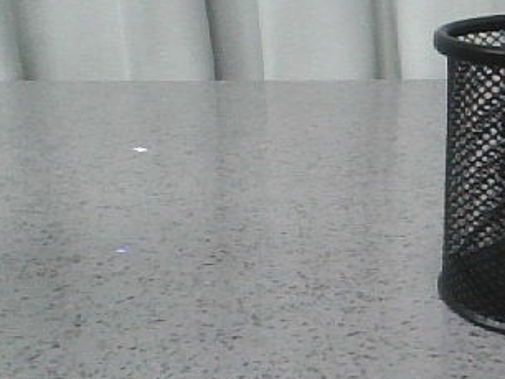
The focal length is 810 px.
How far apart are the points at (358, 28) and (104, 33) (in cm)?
22.2
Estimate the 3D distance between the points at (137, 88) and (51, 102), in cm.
10.0
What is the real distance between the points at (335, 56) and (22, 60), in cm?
27.1
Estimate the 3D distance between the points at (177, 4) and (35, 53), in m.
0.149
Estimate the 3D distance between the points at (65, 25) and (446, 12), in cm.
32.5
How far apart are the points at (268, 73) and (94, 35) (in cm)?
15.6
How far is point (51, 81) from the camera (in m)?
0.711
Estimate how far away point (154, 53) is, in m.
0.663
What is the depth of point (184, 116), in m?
0.681
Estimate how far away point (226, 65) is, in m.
0.713
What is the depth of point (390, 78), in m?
0.725
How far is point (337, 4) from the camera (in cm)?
65.1
